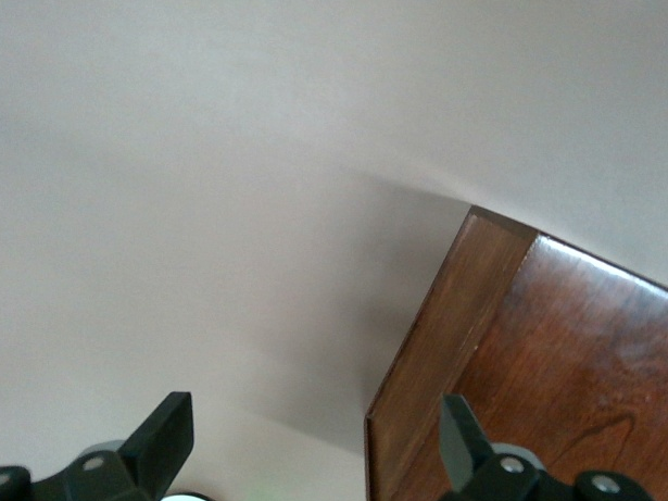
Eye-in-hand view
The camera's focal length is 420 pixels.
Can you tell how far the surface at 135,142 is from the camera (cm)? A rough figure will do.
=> 56 cm
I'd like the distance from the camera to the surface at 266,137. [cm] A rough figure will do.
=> 55 cm
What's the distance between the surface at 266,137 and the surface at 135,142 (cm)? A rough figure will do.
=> 17 cm
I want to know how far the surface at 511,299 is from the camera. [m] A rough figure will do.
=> 0.35 m
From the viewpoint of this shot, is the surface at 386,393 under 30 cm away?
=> no
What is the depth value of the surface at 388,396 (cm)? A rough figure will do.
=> 56 cm
